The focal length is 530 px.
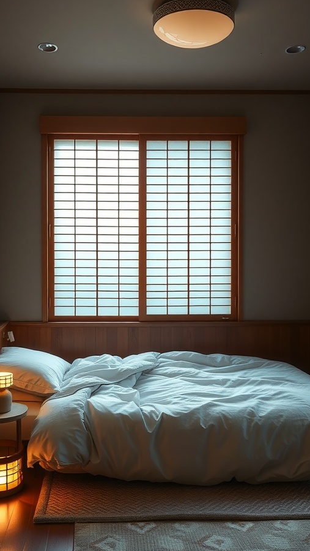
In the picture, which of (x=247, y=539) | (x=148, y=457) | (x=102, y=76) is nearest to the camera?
(x=247, y=539)

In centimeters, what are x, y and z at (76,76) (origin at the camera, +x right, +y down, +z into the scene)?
(-59, -149, 397)

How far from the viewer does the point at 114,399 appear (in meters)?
3.07

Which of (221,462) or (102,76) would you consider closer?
(221,462)

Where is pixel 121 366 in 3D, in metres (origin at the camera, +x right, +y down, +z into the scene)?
(-0.22, 0.61, 3.55)

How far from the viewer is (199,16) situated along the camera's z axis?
2734 mm

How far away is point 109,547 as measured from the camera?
7.27 feet

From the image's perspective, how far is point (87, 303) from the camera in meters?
4.38

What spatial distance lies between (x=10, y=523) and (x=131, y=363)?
1.45 meters

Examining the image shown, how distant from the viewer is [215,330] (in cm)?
438

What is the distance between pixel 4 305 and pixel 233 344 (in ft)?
6.30

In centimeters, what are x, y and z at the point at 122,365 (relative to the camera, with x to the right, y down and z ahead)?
(-22, 62, 361)

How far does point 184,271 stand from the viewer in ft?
14.5

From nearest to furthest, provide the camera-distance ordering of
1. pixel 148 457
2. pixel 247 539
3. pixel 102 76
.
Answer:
pixel 247 539 < pixel 148 457 < pixel 102 76

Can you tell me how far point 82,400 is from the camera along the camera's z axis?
2977 mm

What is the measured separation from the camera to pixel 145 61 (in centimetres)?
364

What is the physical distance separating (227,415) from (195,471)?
0.34m

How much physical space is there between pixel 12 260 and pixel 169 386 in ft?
5.82

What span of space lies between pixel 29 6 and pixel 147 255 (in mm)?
2103

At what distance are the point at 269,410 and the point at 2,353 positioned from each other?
190 centimetres

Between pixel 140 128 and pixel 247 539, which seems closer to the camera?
pixel 247 539

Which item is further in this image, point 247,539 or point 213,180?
point 213,180

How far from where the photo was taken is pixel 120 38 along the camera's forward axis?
3.26 meters
